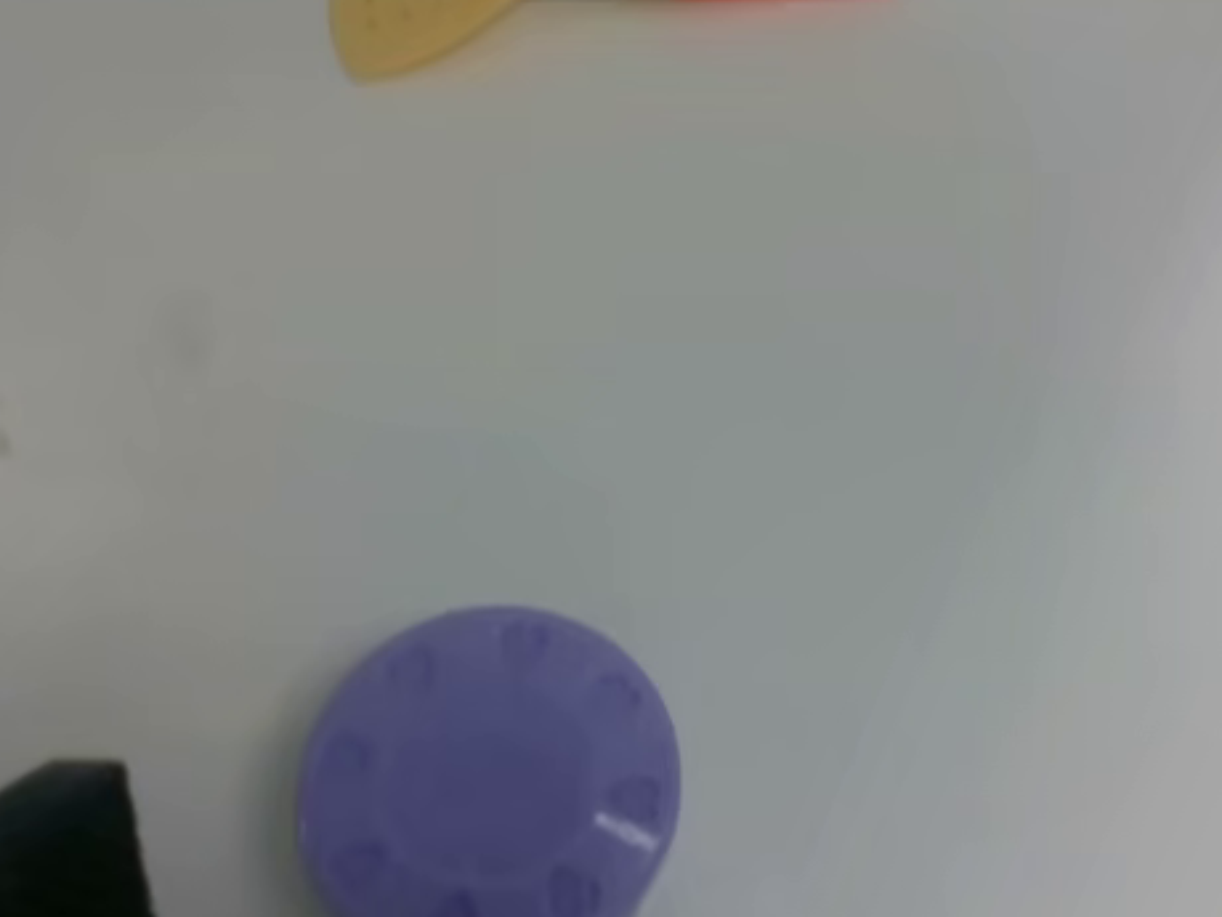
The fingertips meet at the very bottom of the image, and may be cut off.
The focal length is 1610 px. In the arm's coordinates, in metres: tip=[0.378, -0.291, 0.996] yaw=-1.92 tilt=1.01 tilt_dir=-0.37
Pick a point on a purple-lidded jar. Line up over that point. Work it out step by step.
Purple-lidded jar: at (490, 804)
Spot straight below the gripper: below the picture
Error right in the picture ≈ -0.047 m
Error up in the picture ≈ 0.089 m
Picture right, in the arm's axes = (cos(yaw), sin(yaw)) = (cos(-1.92), sin(-1.92)) = (-0.342, -0.940)
Picture up, in the arm's axes = (-sin(yaw), cos(yaw)) = (0.940, -0.342)
Move = error right × picture right + error up × picture up = -0.047 × (-0.342, -0.940) + 0.089 × (0.940, -0.342) = (0.100, 0.014) m
Target = tip + move = (0.378, -0.291) + (0.100, 0.014) = (0.478, -0.277) m
Length of the move = √(0.100² + 0.014²) = 0.101 m
Already lined up (within 0.02 m)? 0.101 ≥ 0.02, so no
